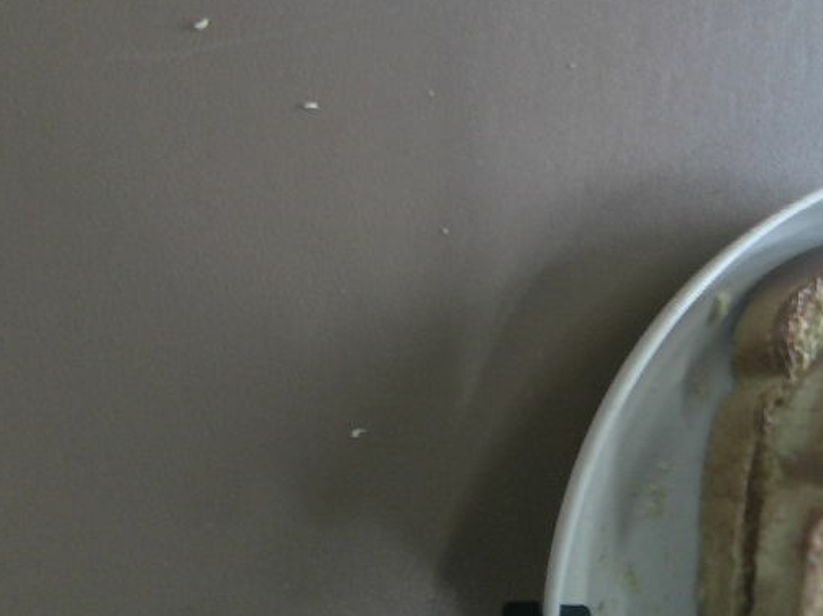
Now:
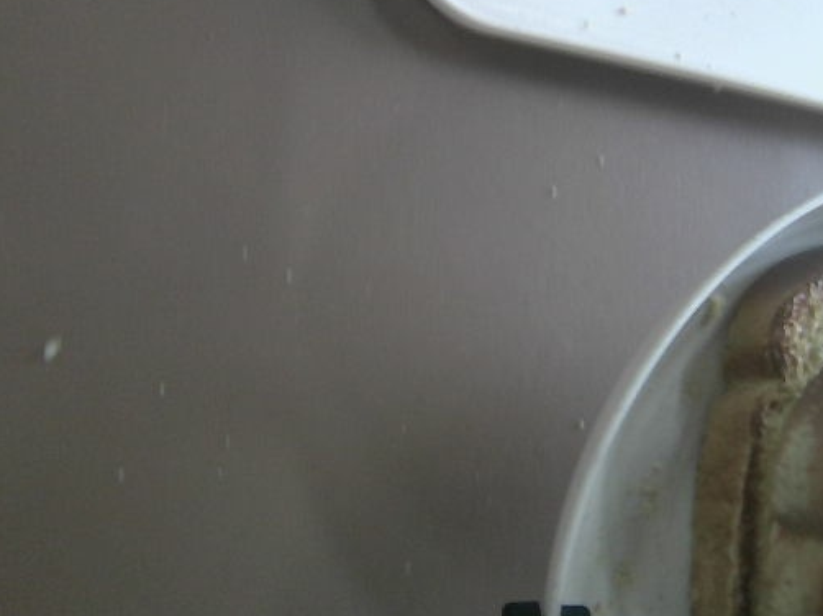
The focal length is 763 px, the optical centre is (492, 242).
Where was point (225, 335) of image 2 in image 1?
out of view
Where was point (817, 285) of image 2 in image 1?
moved
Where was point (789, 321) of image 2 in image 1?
moved
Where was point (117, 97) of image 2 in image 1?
out of view
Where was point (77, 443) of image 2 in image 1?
out of view
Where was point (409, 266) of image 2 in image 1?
out of view
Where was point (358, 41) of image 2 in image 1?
out of view
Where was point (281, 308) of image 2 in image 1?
out of view
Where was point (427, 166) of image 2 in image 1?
out of view
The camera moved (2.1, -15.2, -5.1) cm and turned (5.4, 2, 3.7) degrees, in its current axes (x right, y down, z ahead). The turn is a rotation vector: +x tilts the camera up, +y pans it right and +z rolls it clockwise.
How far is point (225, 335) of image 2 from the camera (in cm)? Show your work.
Same point in image 1: out of view, so can't triangulate
Depth by eye ~ 20.8 cm
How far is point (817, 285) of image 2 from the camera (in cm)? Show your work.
Same point in image 1: it moved, so can't triangulate
Depth by eye ~ 16.2 cm
